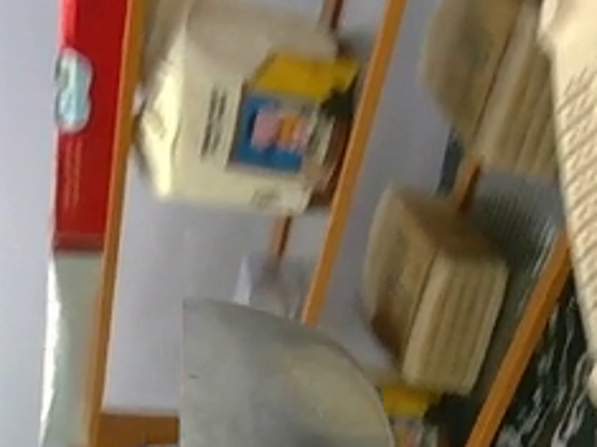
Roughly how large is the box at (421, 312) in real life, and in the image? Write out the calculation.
True span ≈ 12.8 cm
Edges: (401, 376), (454, 212)
Apparent span = sqrt((454 - 401)^2 + (376 - 212)^2) = 172 px
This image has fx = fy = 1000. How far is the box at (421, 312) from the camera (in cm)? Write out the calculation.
Depth = focal length * true span / apparent span = 1000 * 12.8 / 172 = 74.4 cm
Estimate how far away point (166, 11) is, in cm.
57.7
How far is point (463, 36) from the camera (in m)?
0.645
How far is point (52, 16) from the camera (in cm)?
82.8
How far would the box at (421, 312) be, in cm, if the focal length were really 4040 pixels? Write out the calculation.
Depth = focal length * true span / apparent span = 4040 * 12.8 / 172 = 300.7 cm
